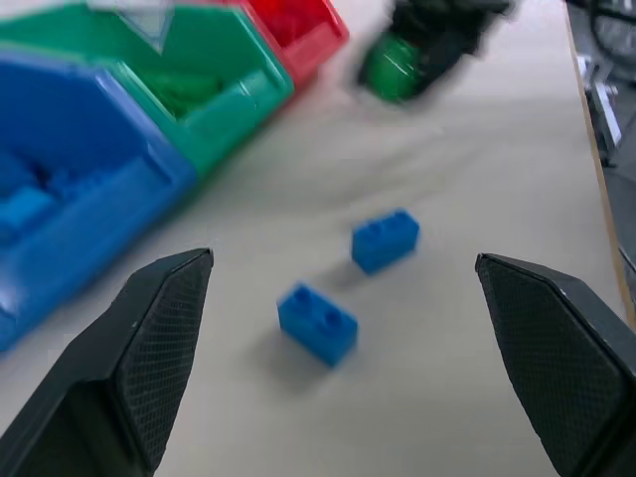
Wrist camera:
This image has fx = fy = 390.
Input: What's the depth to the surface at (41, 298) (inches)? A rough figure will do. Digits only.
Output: 6
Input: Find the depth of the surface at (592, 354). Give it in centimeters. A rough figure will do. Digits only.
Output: 6
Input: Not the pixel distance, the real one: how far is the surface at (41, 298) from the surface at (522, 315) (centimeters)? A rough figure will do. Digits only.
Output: 16
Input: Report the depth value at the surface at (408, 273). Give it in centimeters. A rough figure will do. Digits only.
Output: 19
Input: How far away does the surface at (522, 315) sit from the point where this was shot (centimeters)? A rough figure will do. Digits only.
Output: 8
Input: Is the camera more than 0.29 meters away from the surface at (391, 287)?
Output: no
